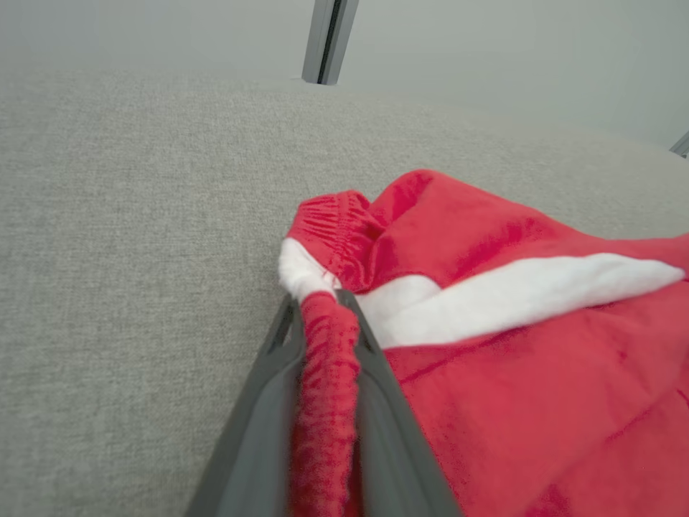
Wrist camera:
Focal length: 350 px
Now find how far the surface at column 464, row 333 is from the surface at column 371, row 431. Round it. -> 6 centimetres
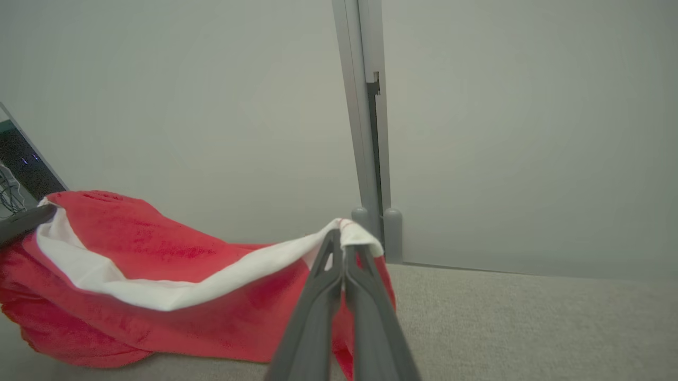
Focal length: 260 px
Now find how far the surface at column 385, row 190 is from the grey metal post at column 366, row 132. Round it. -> 12 centimetres
